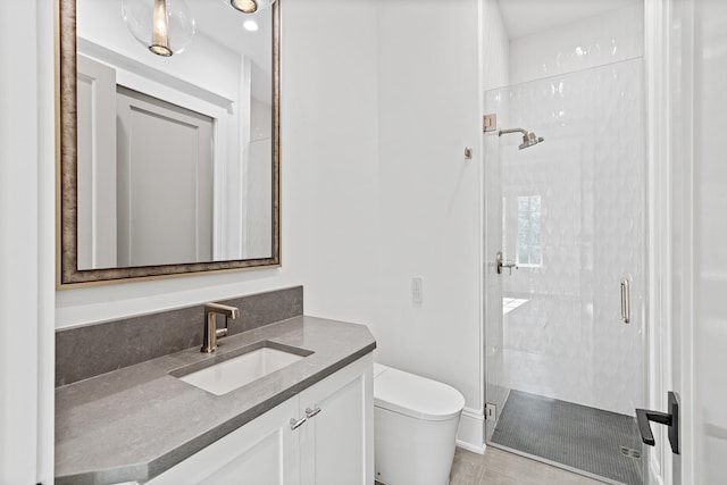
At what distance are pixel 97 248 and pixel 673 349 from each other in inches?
60.3

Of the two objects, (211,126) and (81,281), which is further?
(211,126)

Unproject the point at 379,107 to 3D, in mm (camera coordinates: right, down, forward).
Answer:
(116, -953, 2426)

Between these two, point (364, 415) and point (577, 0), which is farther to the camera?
point (577, 0)

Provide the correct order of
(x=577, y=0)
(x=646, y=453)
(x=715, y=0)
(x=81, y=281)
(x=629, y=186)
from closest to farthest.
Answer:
(x=715, y=0), (x=81, y=281), (x=646, y=453), (x=629, y=186), (x=577, y=0)

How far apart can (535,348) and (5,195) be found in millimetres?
2699

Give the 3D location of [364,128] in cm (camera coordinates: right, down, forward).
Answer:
(0, -76, 231)

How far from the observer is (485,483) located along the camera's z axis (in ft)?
5.81

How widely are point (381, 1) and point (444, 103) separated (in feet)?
3.01

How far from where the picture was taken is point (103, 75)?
41.8 inches

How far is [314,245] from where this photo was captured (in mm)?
1892

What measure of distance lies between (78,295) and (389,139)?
75.8 inches

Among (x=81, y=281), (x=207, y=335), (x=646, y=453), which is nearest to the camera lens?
(x=81, y=281)

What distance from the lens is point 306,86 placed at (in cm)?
184

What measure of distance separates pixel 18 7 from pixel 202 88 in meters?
1.04

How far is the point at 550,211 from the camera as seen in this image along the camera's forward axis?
2305 mm

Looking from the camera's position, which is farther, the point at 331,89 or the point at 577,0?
the point at 577,0

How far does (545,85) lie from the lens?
224 centimetres

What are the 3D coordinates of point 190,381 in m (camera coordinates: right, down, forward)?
(-0.55, 0.44, 1.10)

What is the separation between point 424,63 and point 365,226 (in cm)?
113

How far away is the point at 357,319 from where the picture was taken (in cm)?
225

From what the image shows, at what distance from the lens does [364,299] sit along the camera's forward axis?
7.62ft

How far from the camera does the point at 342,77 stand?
2117 mm
